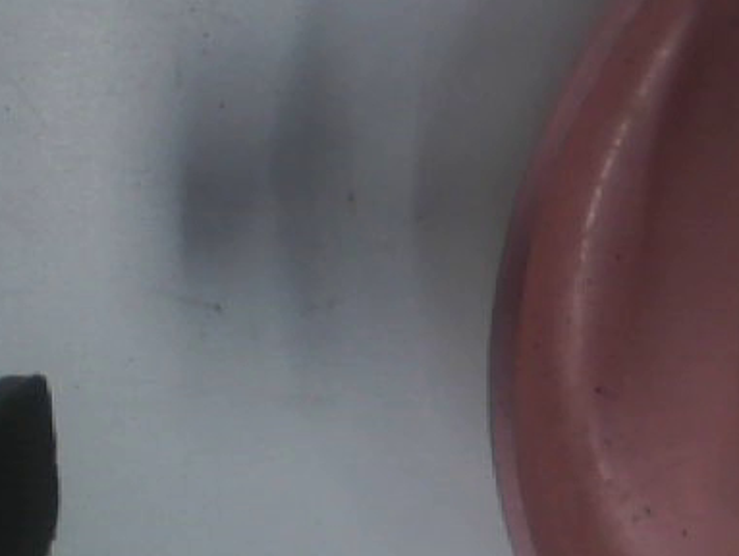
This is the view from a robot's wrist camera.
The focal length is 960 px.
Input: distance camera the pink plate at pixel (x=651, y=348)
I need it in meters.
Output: Around 0.162 m.
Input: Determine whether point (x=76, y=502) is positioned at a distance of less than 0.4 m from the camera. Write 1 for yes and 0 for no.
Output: 1
